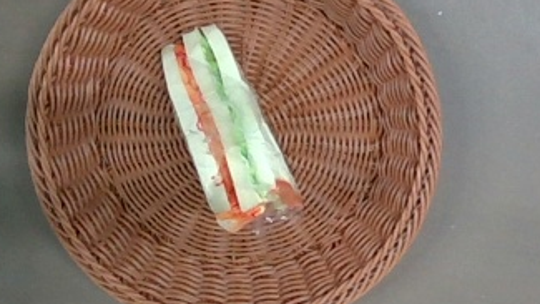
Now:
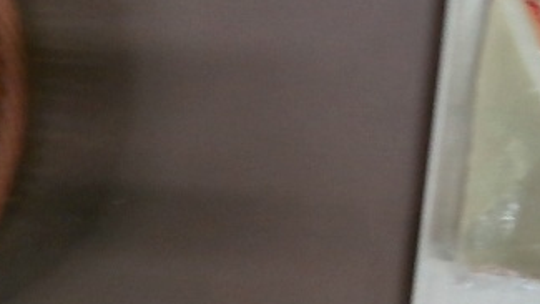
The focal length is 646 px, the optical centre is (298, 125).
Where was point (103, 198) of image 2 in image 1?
[444, 224]
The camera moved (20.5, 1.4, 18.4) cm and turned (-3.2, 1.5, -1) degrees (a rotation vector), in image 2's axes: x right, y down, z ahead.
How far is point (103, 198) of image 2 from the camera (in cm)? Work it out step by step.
In image 1: (444, 224)
Lens distortion: small
Corrected for the turn = (444, 224) rotated by (3.2, -1.5, 1) degrees = (424, 189)
Shift in x = 424 − 103 = 321 px
Pixels from centre = 424 − 298 = 126 px
Depth = (focal length × move right − pixels from centre × move ahead) ÷ shift = (646 × 20.5 − 126 × 18.4) ÷ 321 = (13243 − 2318.4) ÷ 321 = 10924.6 ÷ 321 = 34.0 cm
